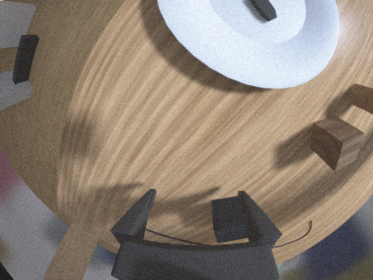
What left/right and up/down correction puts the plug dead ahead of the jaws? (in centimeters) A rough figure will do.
right by 5 centimeters; up by 16 centimeters
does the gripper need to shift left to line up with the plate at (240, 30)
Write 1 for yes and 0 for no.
0
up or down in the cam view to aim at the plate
up
